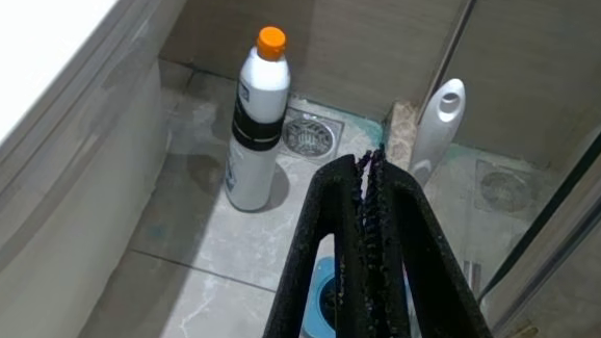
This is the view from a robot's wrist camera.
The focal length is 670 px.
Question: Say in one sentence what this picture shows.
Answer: A black gripper reaches down over a tiled bathroom floor where a bottle stands near a drain.

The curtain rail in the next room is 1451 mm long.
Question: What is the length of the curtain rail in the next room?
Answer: 1451 mm

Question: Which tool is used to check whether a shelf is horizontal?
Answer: A spirit level

Question: Need depth of the orange cap located at [271, 44] from the camera.
Answer: ~75.7 centimetres

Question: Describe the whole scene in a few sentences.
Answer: The view looks down on a grey tiled floor in what looks like a bathroom, with a pale fixture on the left and a glass panel on the right. A white bottle with an orange cap and a black band stands beside a square floor drain. The black jaws of a gripper come in from the bottom, with a light-coloured handle and a blue object partly hidden behind them.

